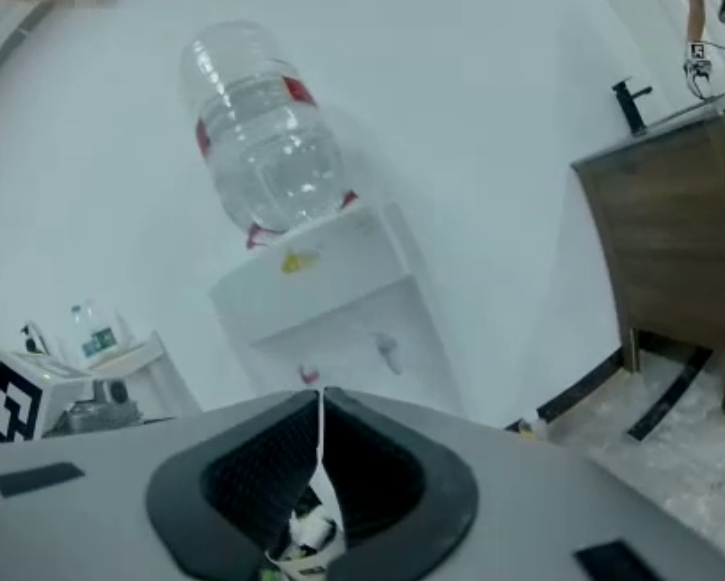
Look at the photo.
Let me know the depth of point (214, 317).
Seen from the camera, point (214, 317) lies at a depth of 66.4 centimetres.
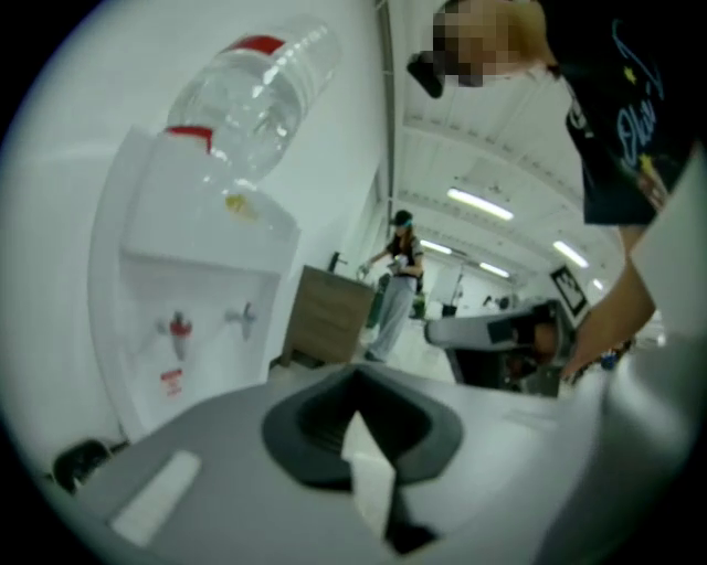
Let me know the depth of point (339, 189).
Seen from the camera, point (339, 189) lies at a depth of 112.4 centimetres.
